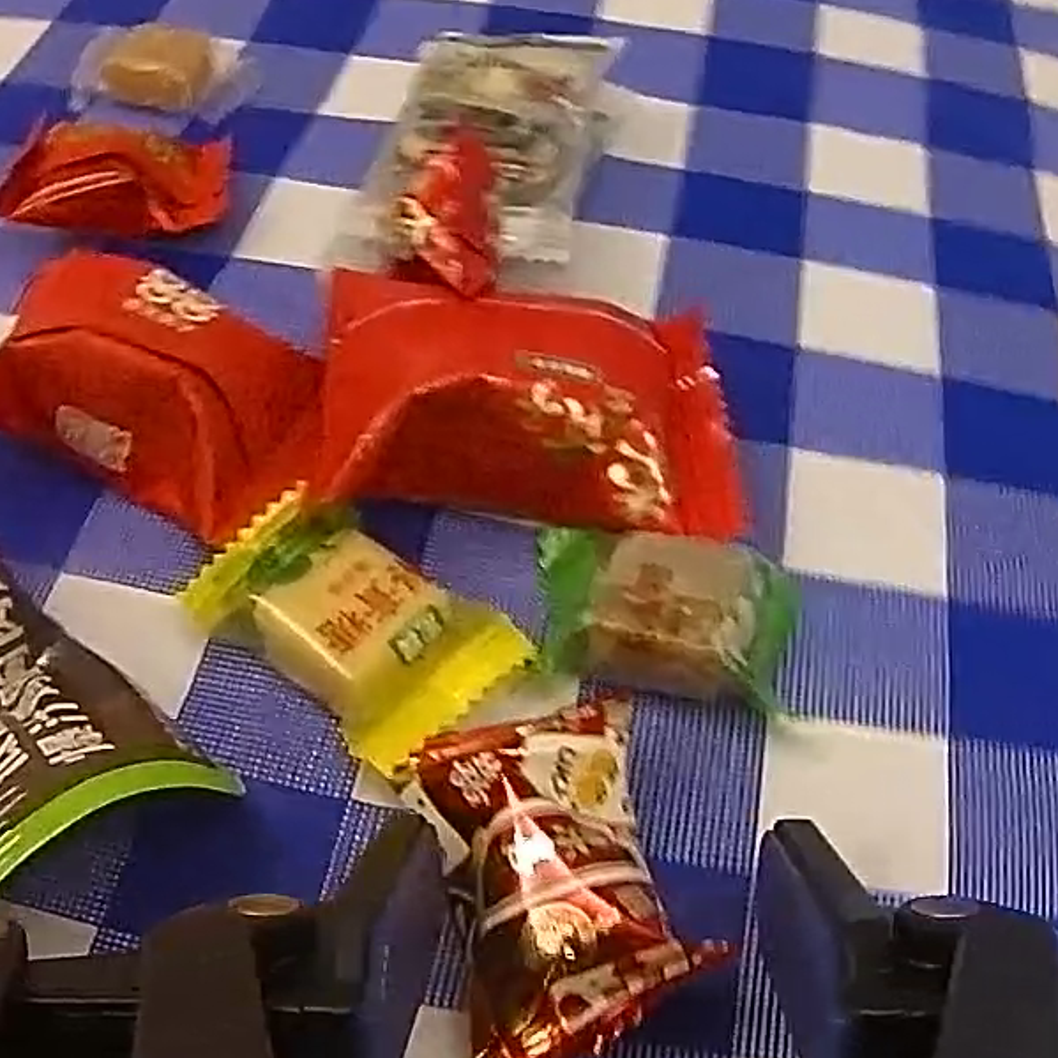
Q: which is bigger, the red pouch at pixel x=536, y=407 or the green packet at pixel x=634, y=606, in real life?
A. the green packet
B. the red pouch
A: B. the red pouch
Q: Judging by the image, which way, down or up, should the red pouch go to reach the green packet?
A. down
B. up
A: A. down
